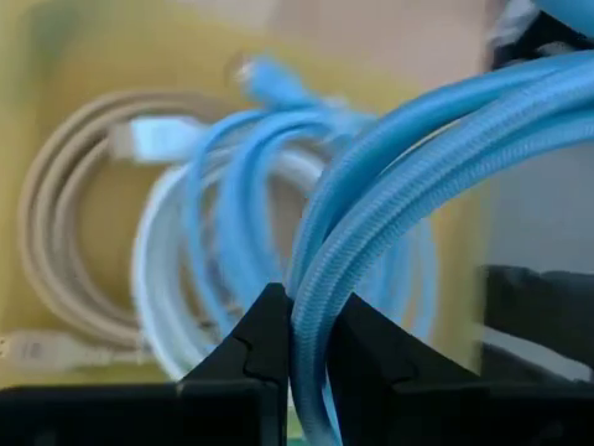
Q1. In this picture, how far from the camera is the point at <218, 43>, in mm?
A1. Estimated at 251 mm.

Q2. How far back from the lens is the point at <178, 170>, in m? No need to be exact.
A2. Roughly 0.20 m from the viewpoint.

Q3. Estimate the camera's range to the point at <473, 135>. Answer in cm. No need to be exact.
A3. Approximately 8 cm.

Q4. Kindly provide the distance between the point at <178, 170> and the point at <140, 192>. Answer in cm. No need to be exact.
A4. 4 cm or so.

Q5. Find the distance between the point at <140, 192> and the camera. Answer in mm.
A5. Approximately 223 mm.

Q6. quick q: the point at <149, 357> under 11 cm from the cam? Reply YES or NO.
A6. NO

